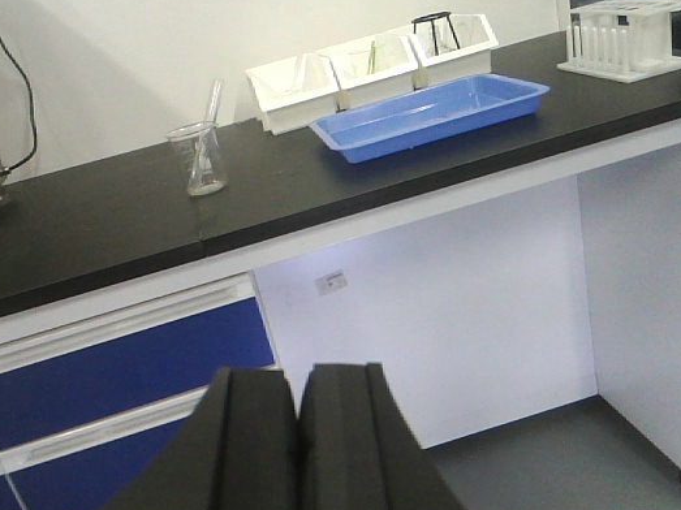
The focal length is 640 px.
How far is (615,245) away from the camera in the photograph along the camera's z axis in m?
1.216

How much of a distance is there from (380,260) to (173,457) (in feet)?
3.825

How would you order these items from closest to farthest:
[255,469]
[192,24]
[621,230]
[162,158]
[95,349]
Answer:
[255,469] → [95,349] → [621,230] → [162,158] → [192,24]

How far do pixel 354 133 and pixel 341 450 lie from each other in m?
1.036

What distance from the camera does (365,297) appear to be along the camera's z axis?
1.269 meters

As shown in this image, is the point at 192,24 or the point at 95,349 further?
the point at 192,24

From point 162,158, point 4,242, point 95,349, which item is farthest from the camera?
point 162,158

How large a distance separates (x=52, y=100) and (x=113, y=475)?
872mm

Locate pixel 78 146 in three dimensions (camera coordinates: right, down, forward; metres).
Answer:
(-0.593, -0.248, 1.416)

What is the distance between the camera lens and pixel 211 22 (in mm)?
1387

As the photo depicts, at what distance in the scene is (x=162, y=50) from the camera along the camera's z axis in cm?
138.5

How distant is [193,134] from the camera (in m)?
0.925

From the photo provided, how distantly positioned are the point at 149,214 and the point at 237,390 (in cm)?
87.2

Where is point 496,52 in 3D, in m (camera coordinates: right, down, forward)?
(0.355, -0.462, 1.479)

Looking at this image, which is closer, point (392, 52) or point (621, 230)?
point (621, 230)

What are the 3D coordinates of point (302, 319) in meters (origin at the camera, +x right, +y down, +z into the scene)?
(-0.074, 0.126, 1.257)

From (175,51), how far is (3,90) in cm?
38.1

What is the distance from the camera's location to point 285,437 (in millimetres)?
95

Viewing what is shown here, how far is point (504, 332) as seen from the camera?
136.4 centimetres

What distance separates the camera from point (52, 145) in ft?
4.605

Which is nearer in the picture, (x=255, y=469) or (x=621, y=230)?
(x=255, y=469)

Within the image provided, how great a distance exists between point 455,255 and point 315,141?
0.375 m

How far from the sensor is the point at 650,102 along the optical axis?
2.859 feet
